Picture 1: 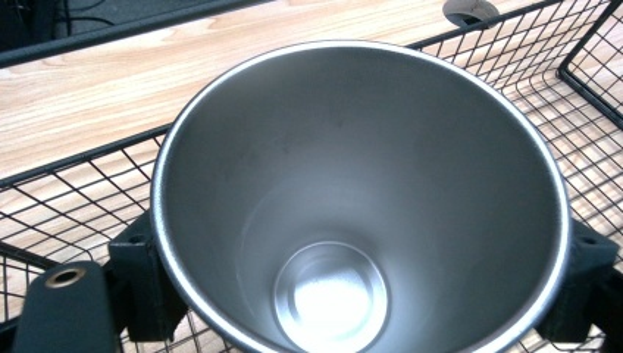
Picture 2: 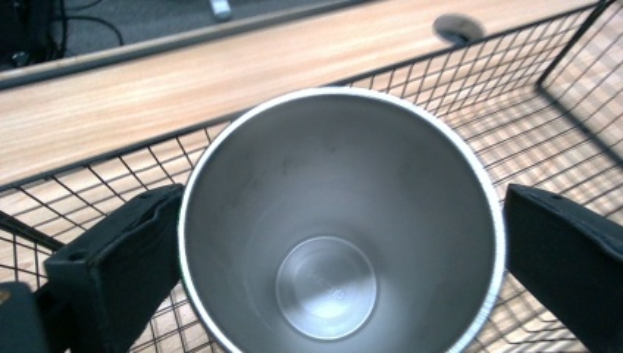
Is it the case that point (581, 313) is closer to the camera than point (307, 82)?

yes

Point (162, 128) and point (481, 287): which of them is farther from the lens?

Looking at point (162, 128) and point (481, 287), the one further back is point (162, 128).

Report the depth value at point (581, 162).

From the lens, point (581, 162) is about 23.2 centimeters away.

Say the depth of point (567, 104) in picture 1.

Measured from the camera, point (567, 104) in picture 1 is 22.9 centimeters away.

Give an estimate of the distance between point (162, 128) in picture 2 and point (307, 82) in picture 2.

The segment joining point (162, 128) in picture 2 and point (307, 82) in picture 2 has a length of 11.9 centimeters.

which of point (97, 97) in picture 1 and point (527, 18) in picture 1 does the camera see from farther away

Of point (97, 97) in picture 1 and point (527, 18) in picture 1, the camera is farther from point (527, 18) in picture 1.

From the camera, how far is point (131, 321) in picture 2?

From the lens, point (131, 321) in picture 2 is about 6.4 centimeters away.

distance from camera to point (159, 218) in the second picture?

Relative to the camera, point (159, 218) in the second picture sits at a depth of 7.2 centimeters.

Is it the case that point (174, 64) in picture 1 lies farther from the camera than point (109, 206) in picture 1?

yes

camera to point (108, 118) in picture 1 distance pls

The camera sees point (108, 118) in picture 1 at a depth of 22.5 centimeters.

